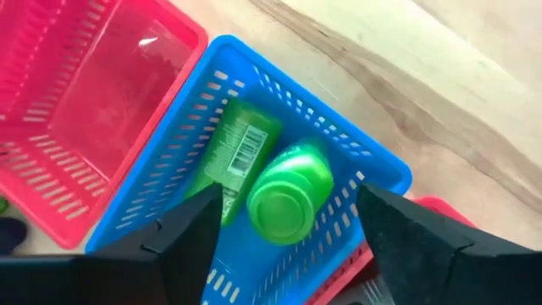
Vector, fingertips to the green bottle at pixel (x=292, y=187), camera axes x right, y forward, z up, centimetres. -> (-0.2, -0.4, 0.5)
